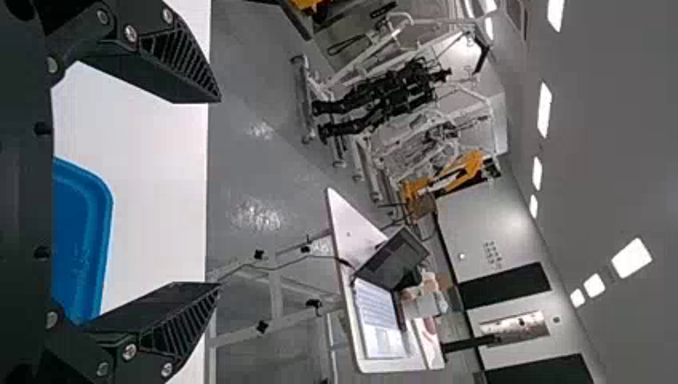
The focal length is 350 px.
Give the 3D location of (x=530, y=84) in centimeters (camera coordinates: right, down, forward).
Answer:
(292.7, -167.9, 544.1)

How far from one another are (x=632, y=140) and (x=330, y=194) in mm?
3487

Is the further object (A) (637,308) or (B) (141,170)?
(A) (637,308)

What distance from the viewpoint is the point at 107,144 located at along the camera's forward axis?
39.8cm

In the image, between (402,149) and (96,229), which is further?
(402,149)

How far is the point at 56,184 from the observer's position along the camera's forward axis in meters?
0.276

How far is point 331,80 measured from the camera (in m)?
3.752

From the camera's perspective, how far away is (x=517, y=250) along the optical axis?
27.668 ft

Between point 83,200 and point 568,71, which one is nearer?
point 83,200

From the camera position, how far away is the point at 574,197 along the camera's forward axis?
540.8 cm

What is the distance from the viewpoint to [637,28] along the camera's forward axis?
2645 mm

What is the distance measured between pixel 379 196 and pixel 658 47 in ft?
9.844

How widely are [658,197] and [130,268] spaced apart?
4.218 m

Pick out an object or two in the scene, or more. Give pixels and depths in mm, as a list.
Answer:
- blue bin (101,216): 283 mm

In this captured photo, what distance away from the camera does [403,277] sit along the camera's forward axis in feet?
4.538

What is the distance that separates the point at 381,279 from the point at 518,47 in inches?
210.25

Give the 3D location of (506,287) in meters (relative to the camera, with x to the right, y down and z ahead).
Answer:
(3.963, 2.376, 8.476)

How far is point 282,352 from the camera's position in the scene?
5.882ft
